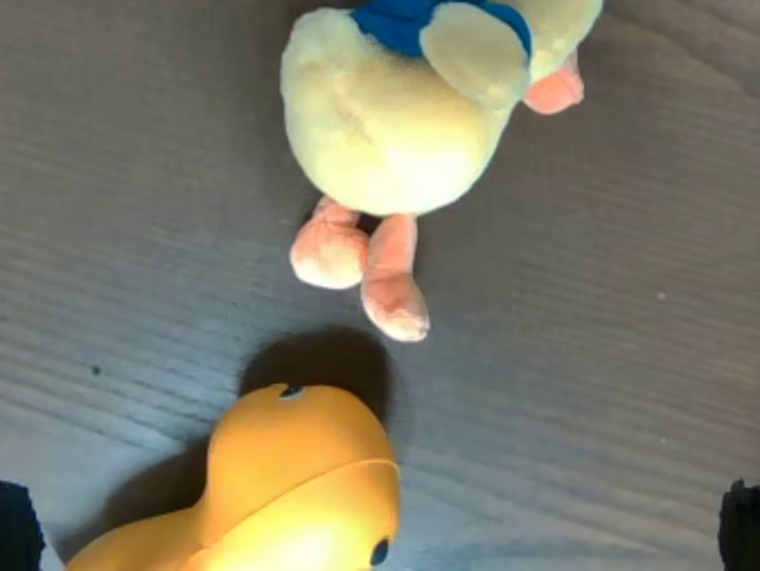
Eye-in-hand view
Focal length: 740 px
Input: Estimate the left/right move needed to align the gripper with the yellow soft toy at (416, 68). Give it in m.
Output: right 0.012 metres
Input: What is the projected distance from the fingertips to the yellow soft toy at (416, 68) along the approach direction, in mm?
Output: about 139 millimetres
